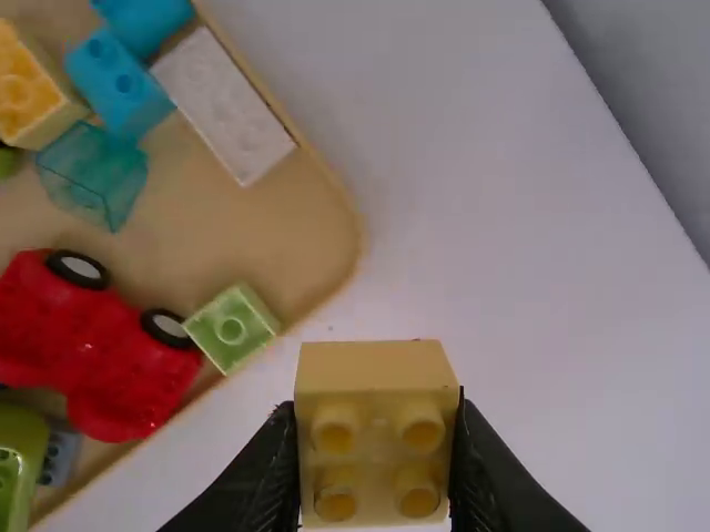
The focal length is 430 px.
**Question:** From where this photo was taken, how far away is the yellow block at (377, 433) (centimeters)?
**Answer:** The camera is 8.6cm from the yellow block at (377, 433).

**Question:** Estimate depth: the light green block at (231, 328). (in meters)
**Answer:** Roughly 0.204m from the viewpoint.

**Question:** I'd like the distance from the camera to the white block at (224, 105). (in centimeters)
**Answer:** Its depth is about 19.6cm.

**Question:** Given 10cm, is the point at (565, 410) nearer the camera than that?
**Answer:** no

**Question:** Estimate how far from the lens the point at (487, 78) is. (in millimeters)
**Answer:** Its depth is about 216mm.

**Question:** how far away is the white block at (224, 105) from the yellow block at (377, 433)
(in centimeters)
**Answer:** The distance is about 16.8cm.

